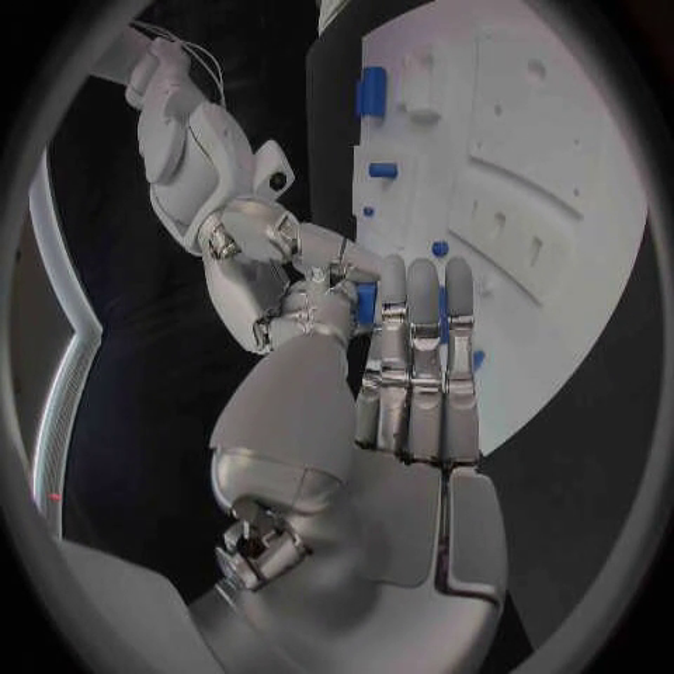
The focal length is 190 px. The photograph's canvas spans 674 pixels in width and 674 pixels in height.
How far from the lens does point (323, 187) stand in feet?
1.605

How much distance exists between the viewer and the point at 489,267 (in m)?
0.148

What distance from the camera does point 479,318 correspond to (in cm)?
17.4

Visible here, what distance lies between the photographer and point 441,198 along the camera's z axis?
175 millimetres

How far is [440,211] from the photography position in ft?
0.599

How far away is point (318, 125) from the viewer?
0.400m

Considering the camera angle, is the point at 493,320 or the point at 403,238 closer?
the point at 493,320

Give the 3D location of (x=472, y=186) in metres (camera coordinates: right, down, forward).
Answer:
(0.125, -0.116, 0.137)

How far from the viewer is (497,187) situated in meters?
0.115

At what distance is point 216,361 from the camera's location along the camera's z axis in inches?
28.53

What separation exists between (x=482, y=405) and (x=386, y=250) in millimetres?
227

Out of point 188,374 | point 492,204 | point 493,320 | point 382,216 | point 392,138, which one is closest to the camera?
point 492,204

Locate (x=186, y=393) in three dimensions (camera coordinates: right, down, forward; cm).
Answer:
(-63.1, 18.1, 62.3)

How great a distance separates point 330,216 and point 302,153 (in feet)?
1.179

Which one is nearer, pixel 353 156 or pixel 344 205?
pixel 353 156

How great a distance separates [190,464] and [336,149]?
33.24 inches

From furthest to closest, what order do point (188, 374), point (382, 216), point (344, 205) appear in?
point (188, 374), point (344, 205), point (382, 216)

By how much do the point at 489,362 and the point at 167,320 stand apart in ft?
4.387

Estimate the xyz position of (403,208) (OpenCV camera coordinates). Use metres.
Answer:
(0.082, -0.136, 0.224)

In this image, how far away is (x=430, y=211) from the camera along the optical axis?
195 mm

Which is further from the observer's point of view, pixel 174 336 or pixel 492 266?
pixel 174 336

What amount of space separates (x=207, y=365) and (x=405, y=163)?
872 millimetres

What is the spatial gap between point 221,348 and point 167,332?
0.450m
